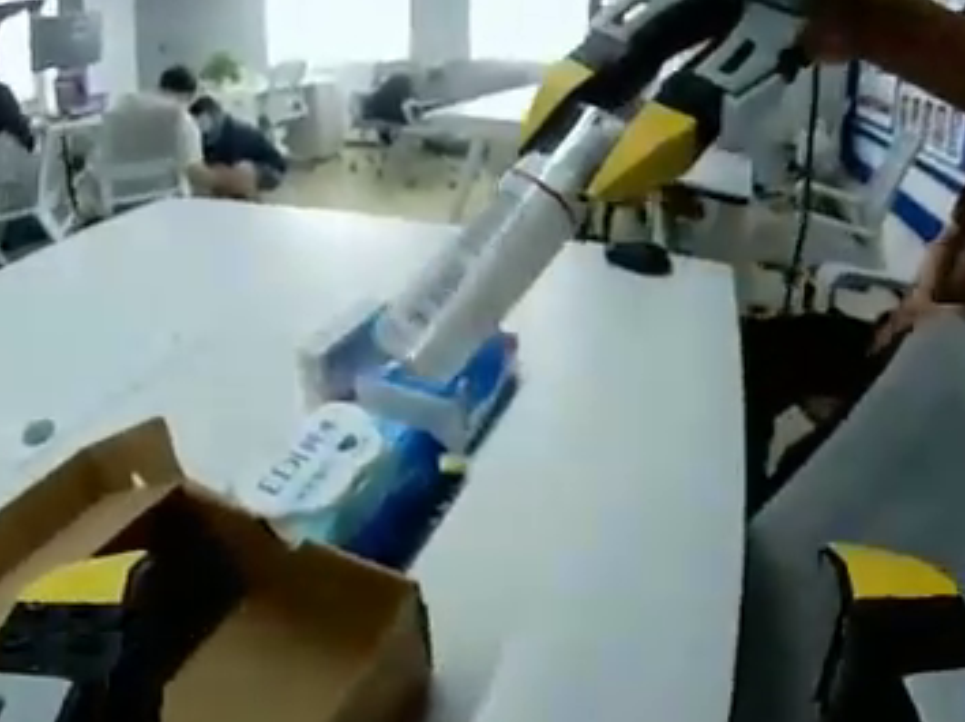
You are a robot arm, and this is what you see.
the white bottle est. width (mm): 29
